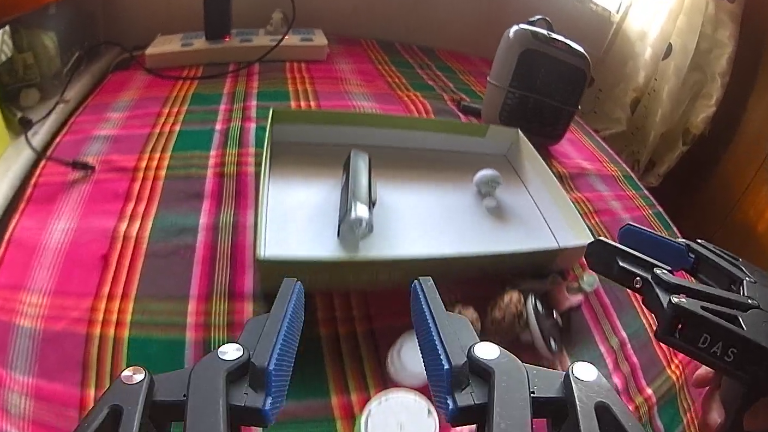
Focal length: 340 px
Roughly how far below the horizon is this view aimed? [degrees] 46
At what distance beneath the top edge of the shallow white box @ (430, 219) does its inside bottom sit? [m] 0.034
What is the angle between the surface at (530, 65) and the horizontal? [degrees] 84
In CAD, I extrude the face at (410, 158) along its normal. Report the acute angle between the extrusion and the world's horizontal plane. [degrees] 87
